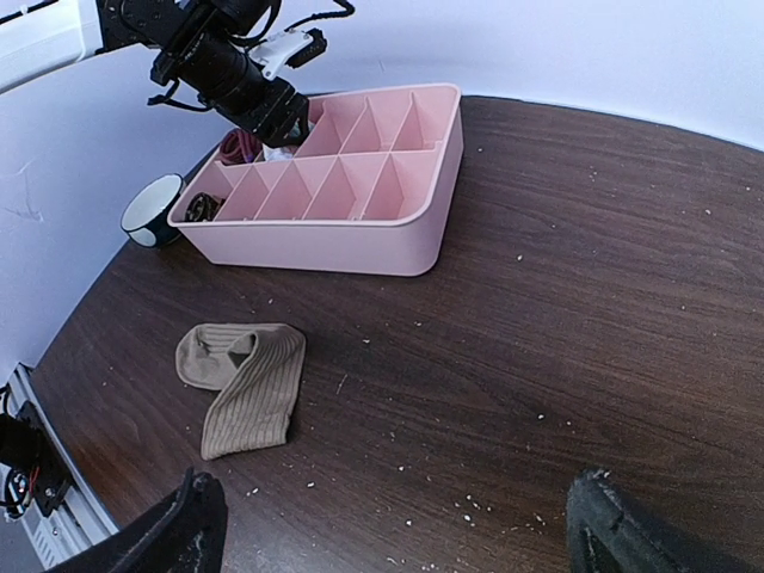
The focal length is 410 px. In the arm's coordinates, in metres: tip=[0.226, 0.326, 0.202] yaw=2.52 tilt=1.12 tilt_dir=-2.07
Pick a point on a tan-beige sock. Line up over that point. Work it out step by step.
Tan-beige sock: pixel (251, 363)
Where the gripper would land: (467, 536)
Gap right in the image ≈ -0.150 m
Gap up in the image ≈ 0.129 m
Image right, in the arm's axes = (cos(yaw), sin(yaw)) = (cos(2.52), sin(2.52)) = (-0.813, 0.582)
Image up, in the arm's axes = (-sin(yaw), cos(yaw)) = (-0.582, -0.813)
Move = gap right × image right + gap up × image up = -0.150 × (-0.813, 0.582) + 0.129 × (-0.582, -0.813) = (0.047, -0.192) m
New position = tip + move = (0.226, 0.326) + (0.047, -0.192) = (0.273, 0.134) m
Length of the move = √(0.047² + (-0.192)²) = 0.198 m
Already lined up (within 0.02 m)? 0.198 ≥ 0.02, so no
